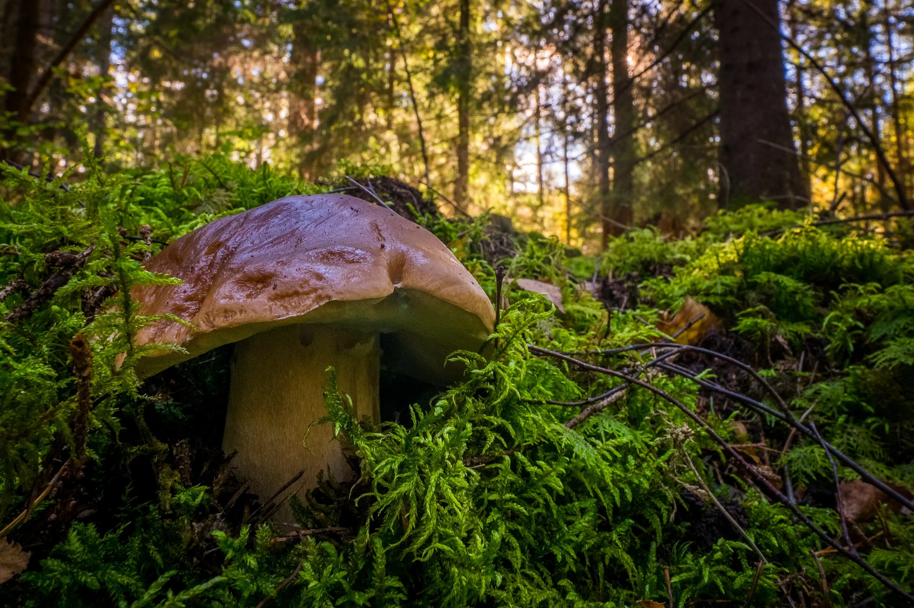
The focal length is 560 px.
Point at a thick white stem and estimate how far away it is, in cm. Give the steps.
Pixel: (295, 403)
Opposite edges: (251, 491), (335, 328)
Span in the image = sqrt((335 - 251)^2 + (491 - 328)^2) = 183 px
True span ≈ 7.5 cm
Distance = focal length * true span / span in the image = 560 * 7.5 / 183 = 23.0 cm
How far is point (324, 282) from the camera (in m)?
0.178
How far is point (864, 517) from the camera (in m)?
0.286
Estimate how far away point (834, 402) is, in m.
0.327
